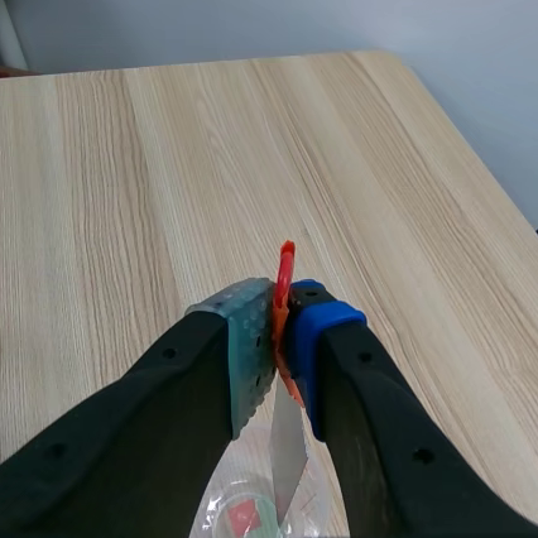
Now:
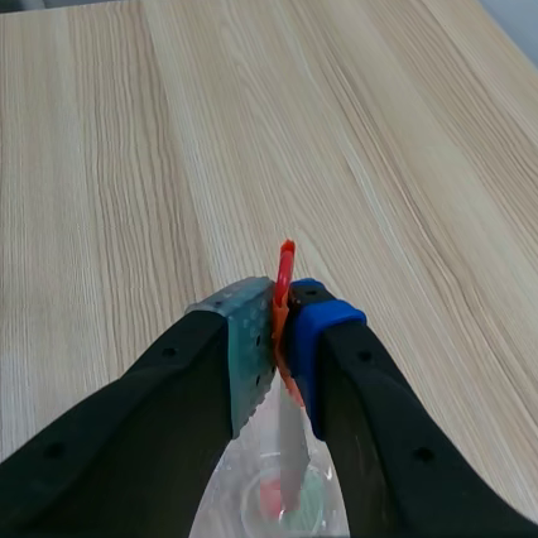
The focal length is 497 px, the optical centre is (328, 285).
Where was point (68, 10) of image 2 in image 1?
[56, 78]
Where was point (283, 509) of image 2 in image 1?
[247, 529]
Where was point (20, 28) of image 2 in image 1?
[12, 93]
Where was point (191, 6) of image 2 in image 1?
[169, 78]
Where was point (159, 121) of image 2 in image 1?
[140, 186]
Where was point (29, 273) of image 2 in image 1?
[24, 323]
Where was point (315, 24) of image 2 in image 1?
[279, 99]
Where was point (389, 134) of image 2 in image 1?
[342, 202]
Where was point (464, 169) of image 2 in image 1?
[404, 235]
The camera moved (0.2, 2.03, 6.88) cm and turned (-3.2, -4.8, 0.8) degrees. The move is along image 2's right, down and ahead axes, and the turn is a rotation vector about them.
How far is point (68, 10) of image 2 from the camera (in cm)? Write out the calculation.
Match in image 1: (56, 78)
Lens distortion: small
Without the rotation = (56, 78) rotated by (3.2, 4.8, -0.8) degrees = (99, 58)
Shift in y = 58 - 10 = 48 px
Pixels from centre = 58 - 285 = -227 px
Depth = (focal length × move down - pixels from centre × move ahead) / shift = (497 × 2.03 - (-227) × 6.88) / 48 = (1008.91 - (-1561.76)) / 48 = 2570.67 / 48 = 53.6 cm
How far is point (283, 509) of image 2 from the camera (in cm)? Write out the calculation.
Match in image 1: (247, 529)
Lens distortion: small
Without the rotation = (247, 529) rotated by (3.2, 4.8, -0.8) degrees = (294, 494)
Shift in y = 494 - 509 = -15 px
Pixels from centre = 494 - 285 = 209 px
Depth = (focal length × move down - pixels from centre × move ahead) / shift = (497 × 2.03 - 209 × 6.88) / (-15) = (1008.91 - 1437.92) / (-15) = -429.01 / (-15) = 28.6 cm
